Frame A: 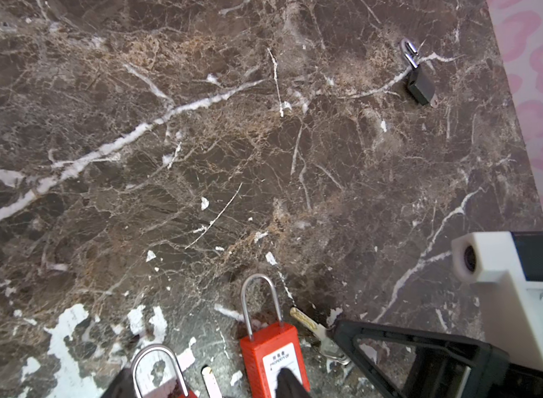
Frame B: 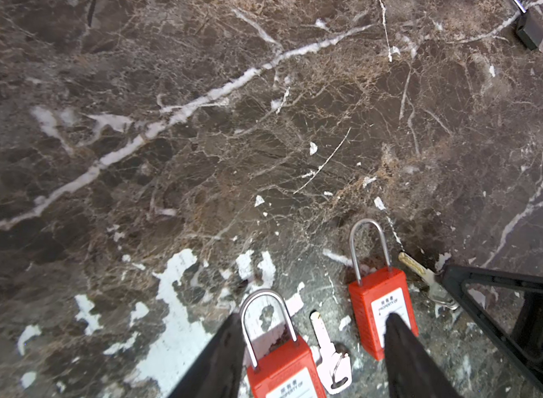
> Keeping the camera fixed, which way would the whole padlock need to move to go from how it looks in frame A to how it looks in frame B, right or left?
right
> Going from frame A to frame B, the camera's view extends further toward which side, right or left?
left
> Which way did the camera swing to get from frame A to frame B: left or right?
left
